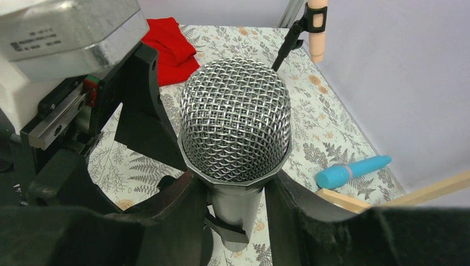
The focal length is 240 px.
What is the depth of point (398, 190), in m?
0.565
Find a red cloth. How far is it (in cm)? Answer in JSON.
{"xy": [163, 38], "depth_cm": 56.4}
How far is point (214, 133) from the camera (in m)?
0.084
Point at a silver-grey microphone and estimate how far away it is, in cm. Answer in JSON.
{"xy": [234, 138], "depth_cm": 8.4}
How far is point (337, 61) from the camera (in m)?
0.693
